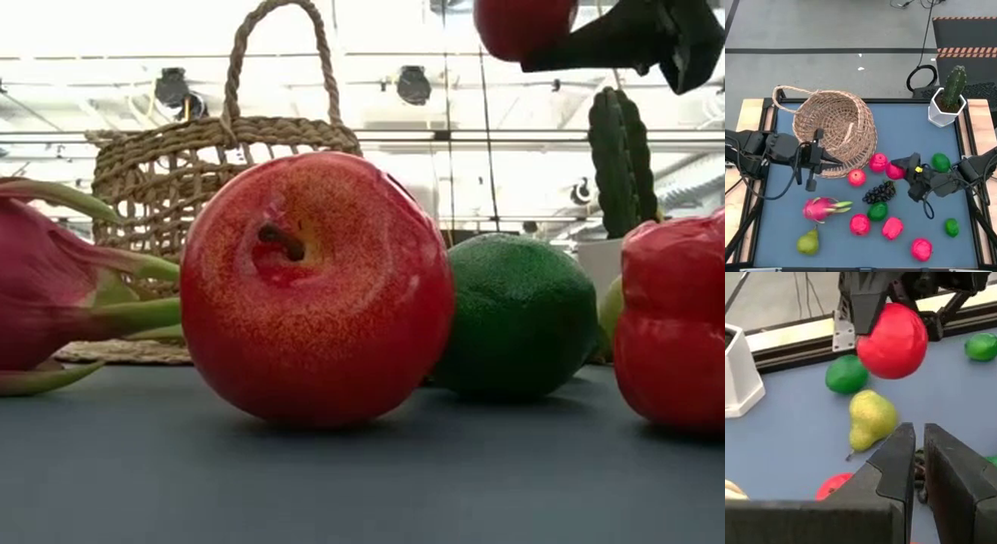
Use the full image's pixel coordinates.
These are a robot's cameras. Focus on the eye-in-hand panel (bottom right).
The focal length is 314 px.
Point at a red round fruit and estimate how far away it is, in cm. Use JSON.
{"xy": [893, 340], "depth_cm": 25.9}
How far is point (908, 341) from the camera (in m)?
0.262
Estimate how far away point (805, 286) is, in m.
3.095
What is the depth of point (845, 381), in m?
0.576
